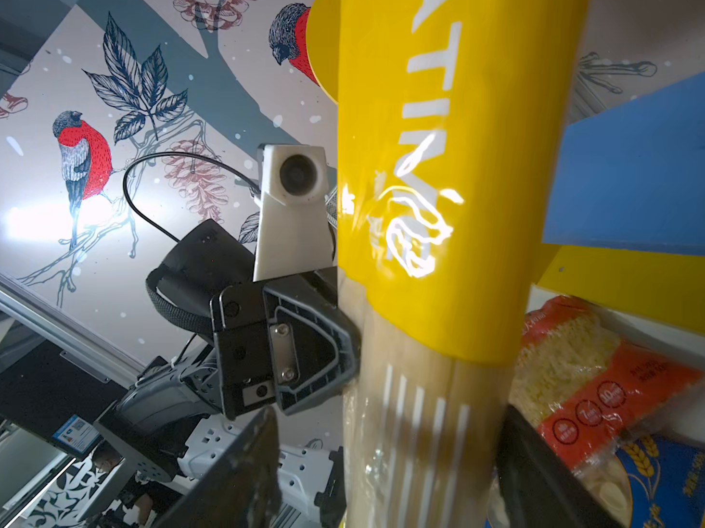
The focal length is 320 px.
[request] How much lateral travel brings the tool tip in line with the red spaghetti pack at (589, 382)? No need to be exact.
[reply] 19 cm right
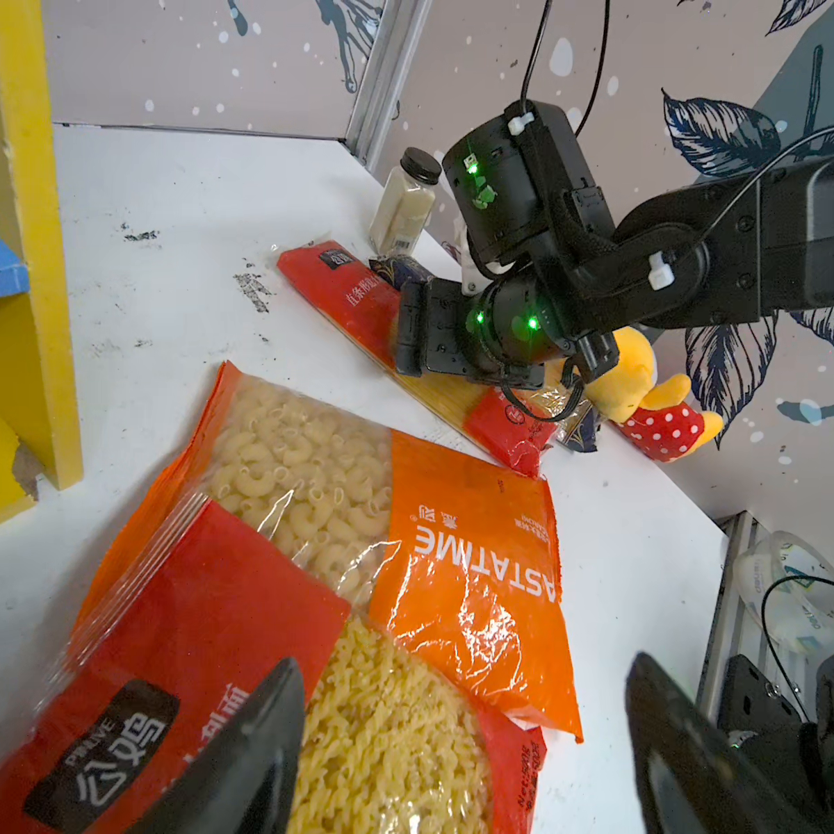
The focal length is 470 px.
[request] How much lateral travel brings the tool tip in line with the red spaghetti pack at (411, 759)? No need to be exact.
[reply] 2 cm left
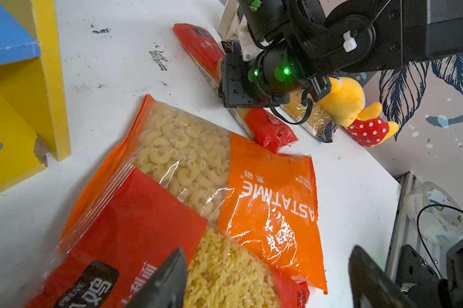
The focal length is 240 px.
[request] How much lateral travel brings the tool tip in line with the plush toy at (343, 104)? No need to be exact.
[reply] 16 cm right
